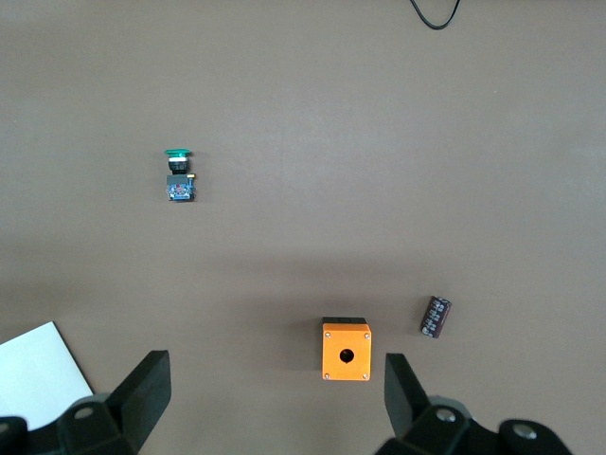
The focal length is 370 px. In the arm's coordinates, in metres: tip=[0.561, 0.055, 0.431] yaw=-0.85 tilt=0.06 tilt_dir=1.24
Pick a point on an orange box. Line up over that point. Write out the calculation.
Orange box: pixel (346, 336)
Going straight down, the gripper lands at: (304, 247)
Gap right in the image ≈ 0.064 m
Gap up in the image ≈ -0.128 m
Image right, in the arm's axes = (cos(yaw), sin(yaw)) = (cos(-0.85), sin(-0.85)) = (0.660, -0.751)
Image up, in the arm's axes = (-sin(yaw), cos(yaw)) = (0.751, 0.660)
Move = gap right · image right + gap up · image up = 0.064 · (0.660, -0.751) + (-0.128) · (0.751, 0.660) = (-0.054, -0.133) m
New position = tip + move = (0.561, 0.055) + (-0.054, -0.133) = (0.507, -0.078) m
Distance to move = √((-0.054)² + (-0.133)²) = 0.144 m
Lined up before the move (within 0.02 m)? 0.144 ≥ 0.02, so no
